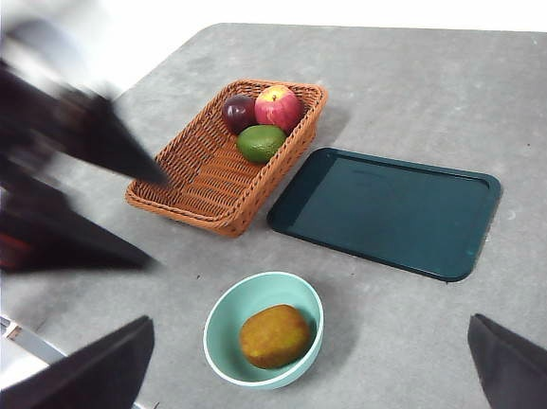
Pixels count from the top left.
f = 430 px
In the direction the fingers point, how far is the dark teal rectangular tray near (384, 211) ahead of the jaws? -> 40.3 centimeters
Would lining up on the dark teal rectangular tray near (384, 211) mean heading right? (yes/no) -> yes
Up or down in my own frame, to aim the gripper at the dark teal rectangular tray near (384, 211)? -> down
